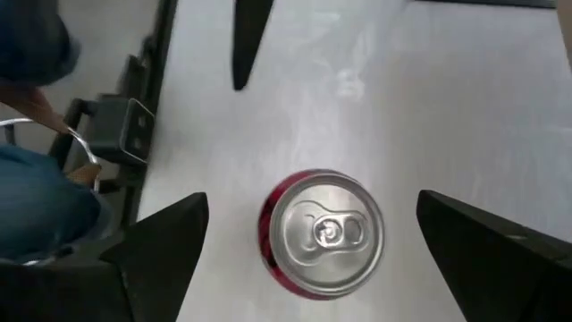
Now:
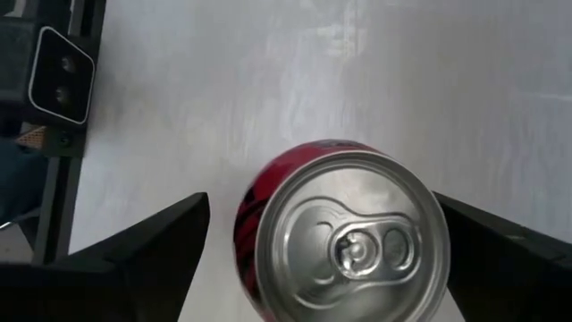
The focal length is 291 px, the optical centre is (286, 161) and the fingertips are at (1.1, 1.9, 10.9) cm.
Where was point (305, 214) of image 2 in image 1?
[298, 210]
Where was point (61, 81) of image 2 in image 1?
[136, 133]
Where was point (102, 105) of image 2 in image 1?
[157, 150]
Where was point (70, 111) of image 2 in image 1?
[140, 153]
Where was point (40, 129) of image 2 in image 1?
[115, 166]
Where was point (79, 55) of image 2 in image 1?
[148, 115]
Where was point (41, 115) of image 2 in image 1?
[125, 157]
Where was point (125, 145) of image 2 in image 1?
[173, 179]
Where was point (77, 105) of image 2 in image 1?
[143, 150]
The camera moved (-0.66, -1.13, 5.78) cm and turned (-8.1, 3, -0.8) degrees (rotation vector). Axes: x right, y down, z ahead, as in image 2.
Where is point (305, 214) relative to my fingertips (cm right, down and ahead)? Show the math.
In image 1: (298, 210)
Lens distortion: small
With the camera's turn undone = (298, 210) rotated by (8.1, -3, 0.8) degrees = (282, 168)
Disparity in y = 168 - 214 = -46 px
Pixels from centre = 168 - 161 = 7 px
Depth = (focal length * move down - pixels from centre * move ahead) / disparity = (291 * (-1.13) - 7 * 5.78) / (-46) = (-328.83 - 40.46) / (-46) = -369.29 / (-46) = 8.0 cm
Right of the camera = (x - centre x) * depth / focal length = (305 - 286) * 8.0 / 291 = 0.5 cm
Down from the camera = (y - centre y) * depth / focal length = (214 - 161) * 8.0 / 291 = 1.5 cm
Offset = (right, down, depth) - fingertips = (0.5, 1.5, 8.0) - (1.1, 1.9, 10.9) = (-0.6, -0.4, -2.9) cm
Between the fingers? maybe
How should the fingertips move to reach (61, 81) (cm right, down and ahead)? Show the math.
In image 1: (136, 133)
Lens distortion: small
With the camera's turn undone = (136, 133) rotated by (8.1, -3, 0.8) degrees = (113, 87)
Disparity in x = 113 - 61 = 52 px
Pixels from centre = 113 - 286 = -173 px
Depth = (focal length * move right - pixels from centre * move ahead) / disparity = (291 * (-0.66) - (-173) * 5.78) / 52 = (-192.06 - (-999.94)) / 52 = 807.88 / 52 = 15.5 cm
Right of the camera: about -12.2 cm
Down from the camera: about -4.3 cm
Offset = (right, down, depth) - fingertips = (-12.2, -4.3, 15.5) - (1.1, 1.9, 10.9) = (-13.3, -6.2, 4.6) cm
Between the fingers? no
